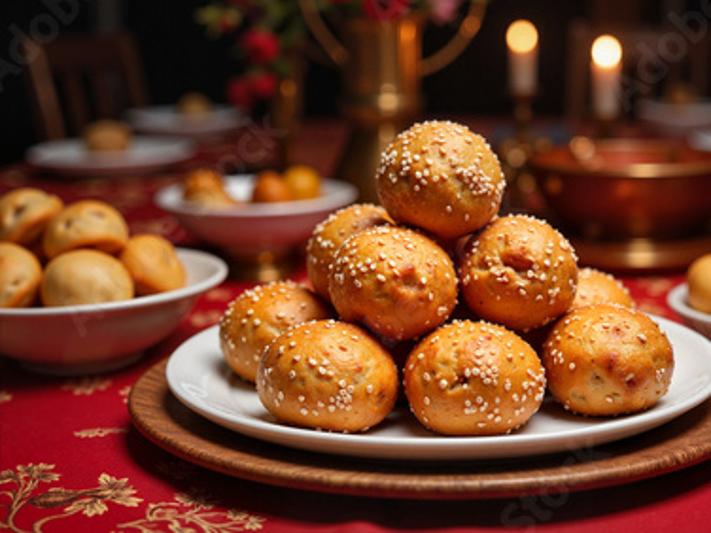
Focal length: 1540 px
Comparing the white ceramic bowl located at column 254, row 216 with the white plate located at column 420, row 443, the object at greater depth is the white ceramic bowl.
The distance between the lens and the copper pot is 110 centimeters.
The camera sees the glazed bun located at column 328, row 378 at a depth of 75 centimeters.
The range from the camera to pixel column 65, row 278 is 89 centimeters.
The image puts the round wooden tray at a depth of 72 centimeters.
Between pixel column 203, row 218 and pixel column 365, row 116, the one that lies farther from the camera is pixel column 365, row 116.
